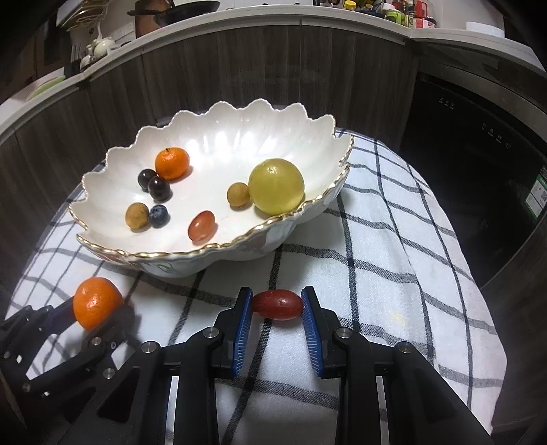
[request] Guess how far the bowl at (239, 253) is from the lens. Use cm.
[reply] about 11.1 centimeters
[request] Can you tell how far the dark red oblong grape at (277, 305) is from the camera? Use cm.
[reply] about 11.0 centimeters
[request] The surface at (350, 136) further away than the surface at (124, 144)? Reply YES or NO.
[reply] NO
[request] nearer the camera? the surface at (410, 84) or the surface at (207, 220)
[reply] the surface at (207, 220)
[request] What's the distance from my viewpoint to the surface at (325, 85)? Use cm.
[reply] about 56.4 centimeters
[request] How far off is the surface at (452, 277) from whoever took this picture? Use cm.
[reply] about 13.5 centimeters
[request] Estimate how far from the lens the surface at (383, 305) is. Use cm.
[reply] about 12.9 centimeters
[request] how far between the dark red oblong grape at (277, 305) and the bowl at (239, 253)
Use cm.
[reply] about 3.5 centimeters
